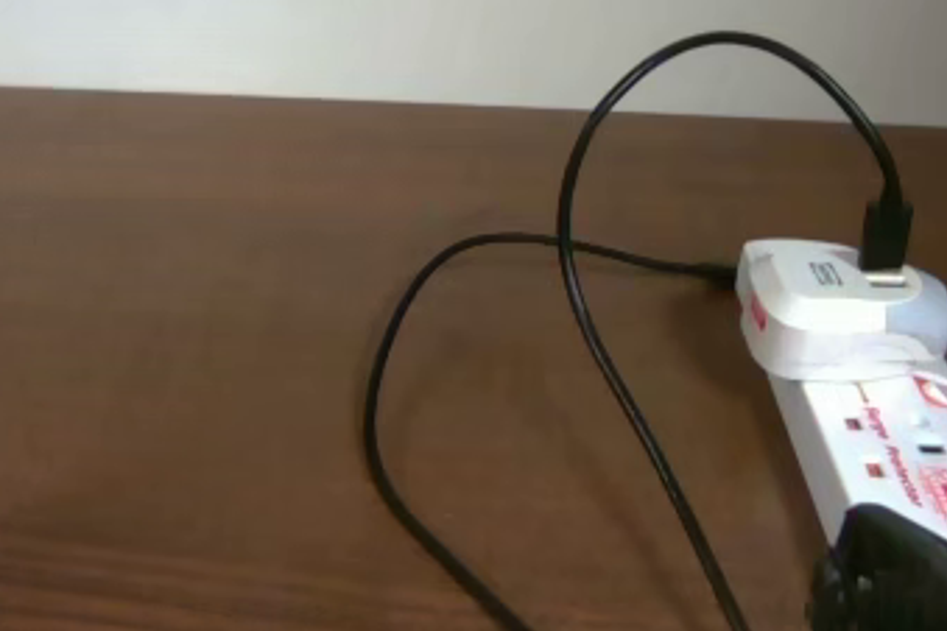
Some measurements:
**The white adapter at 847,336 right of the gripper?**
yes

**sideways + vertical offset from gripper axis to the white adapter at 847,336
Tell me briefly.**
Go 161 mm right and 107 mm down.

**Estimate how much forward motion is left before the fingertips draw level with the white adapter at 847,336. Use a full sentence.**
To be level with the white adapter at 847,336, the gripper must still advance 210 mm.

